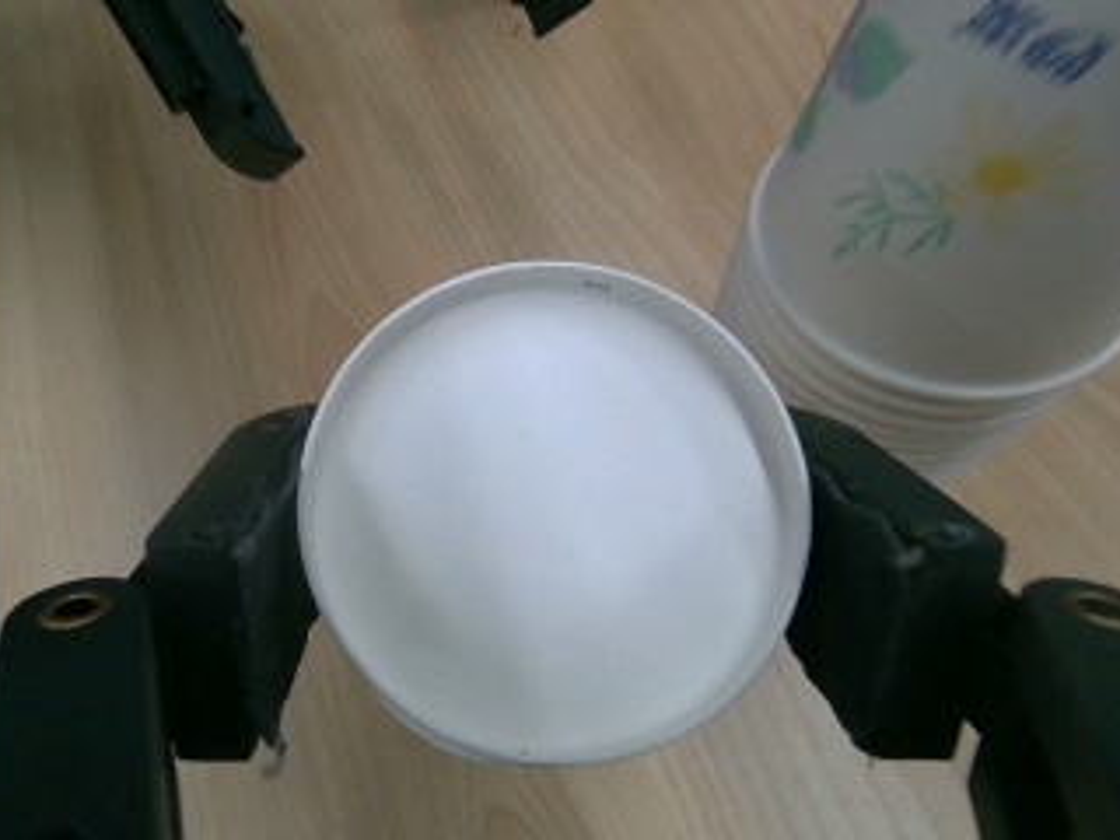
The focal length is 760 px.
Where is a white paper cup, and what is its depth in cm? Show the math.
Location: (554, 498)
Endpoints: (299, 512), (806, 512)
Size in pixels = 806 - 299 = 507 px
Actual size ~ 5.3 cm
Distance from the camera = focal length * actual size / size in pixels = 760 * 5.3 / 507 = 7.9 cm
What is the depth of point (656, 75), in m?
0.305
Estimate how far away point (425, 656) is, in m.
0.079
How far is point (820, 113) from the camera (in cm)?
12.5
